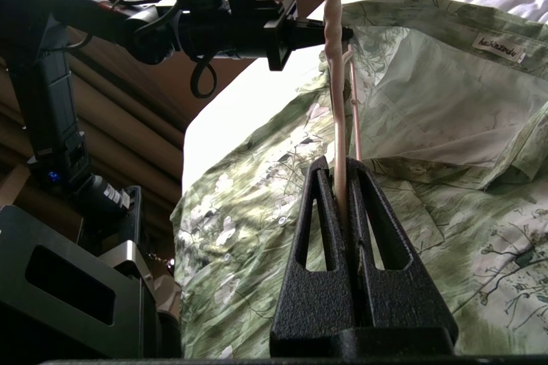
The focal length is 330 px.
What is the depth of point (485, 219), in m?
0.298
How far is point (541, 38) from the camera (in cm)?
32.8
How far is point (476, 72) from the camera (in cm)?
37.2
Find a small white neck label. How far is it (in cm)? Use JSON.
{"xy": [491, 44], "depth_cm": 35.6}
